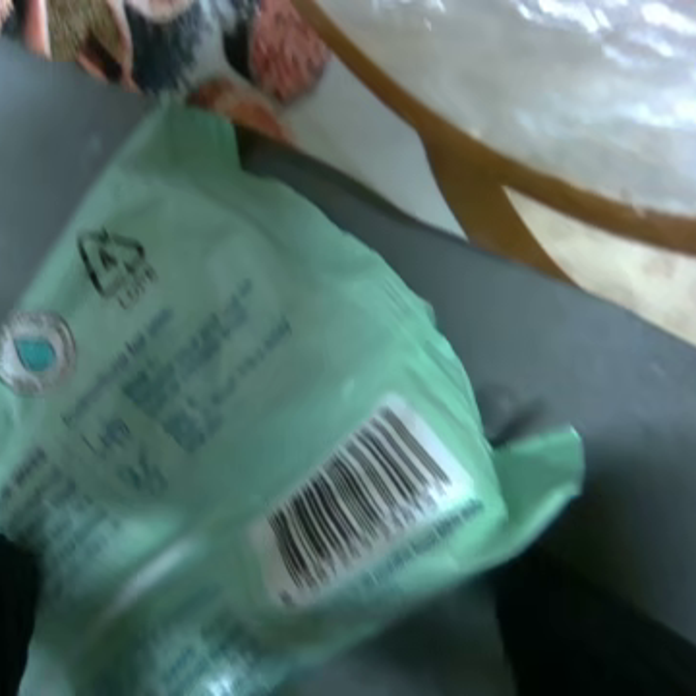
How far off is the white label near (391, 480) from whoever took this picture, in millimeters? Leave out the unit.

75

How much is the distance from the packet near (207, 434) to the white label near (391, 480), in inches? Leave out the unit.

1.0

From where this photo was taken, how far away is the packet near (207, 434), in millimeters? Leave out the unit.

84

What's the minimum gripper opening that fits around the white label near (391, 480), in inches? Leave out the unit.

0.5

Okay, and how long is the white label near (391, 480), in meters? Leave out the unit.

0.028

